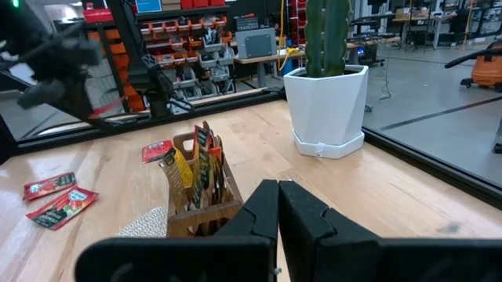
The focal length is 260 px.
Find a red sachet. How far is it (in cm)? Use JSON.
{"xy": [58, 211], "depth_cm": 38.0}
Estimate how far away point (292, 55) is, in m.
2.309
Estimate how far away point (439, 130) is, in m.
2.374
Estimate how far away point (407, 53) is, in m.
5.105
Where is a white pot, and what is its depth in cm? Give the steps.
Pixel: (326, 99)
Opposite edges: (289, 111), (363, 111)
Span in the image = 363 - 289 = 74 px
Actual span ≈ 12.4 cm
Depth = focal length * actual span / span in the image = 260 * 12.4 / 74 = 43.6 cm
